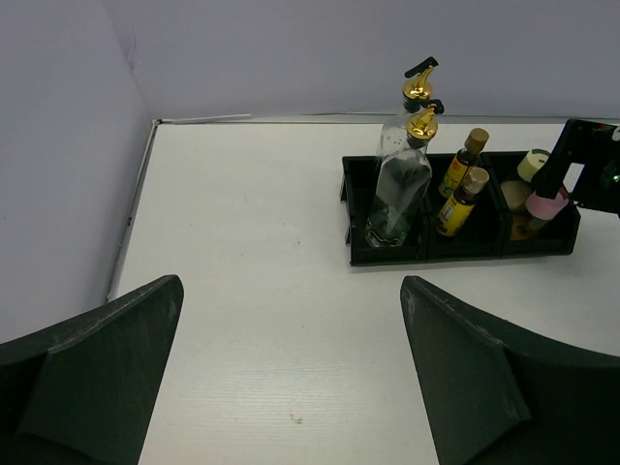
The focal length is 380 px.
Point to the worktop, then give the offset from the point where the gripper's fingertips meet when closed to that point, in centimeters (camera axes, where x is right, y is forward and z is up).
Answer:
[242,242], offset (-10.3, 49.5, 0.9)

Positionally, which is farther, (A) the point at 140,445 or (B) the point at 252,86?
(B) the point at 252,86

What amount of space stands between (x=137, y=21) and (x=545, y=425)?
2.568 feet

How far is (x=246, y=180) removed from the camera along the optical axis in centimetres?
71.3

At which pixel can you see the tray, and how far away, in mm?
(387, 260), 595 mm

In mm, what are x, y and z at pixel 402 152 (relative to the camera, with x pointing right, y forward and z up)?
(116, 459, 104)

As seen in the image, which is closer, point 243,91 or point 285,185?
point 285,185

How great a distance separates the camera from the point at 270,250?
63.7cm

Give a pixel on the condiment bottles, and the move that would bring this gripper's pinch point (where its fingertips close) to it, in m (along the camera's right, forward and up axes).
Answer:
(397, 184), offset (0.122, 0.337, 0.086)

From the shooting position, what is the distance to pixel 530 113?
0.828m

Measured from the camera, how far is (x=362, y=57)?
2.330ft

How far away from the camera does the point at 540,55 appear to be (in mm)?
710

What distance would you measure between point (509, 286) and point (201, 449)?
0.515 m

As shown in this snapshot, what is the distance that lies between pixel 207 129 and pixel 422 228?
0.483 m

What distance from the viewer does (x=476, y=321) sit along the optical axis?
0.094 metres

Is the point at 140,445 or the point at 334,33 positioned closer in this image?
the point at 140,445

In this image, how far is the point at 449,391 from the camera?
0.334 feet

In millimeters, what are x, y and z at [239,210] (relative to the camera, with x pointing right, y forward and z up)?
(-119, 678, 49)

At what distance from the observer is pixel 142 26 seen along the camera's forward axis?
25.65 inches

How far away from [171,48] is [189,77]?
0.061m
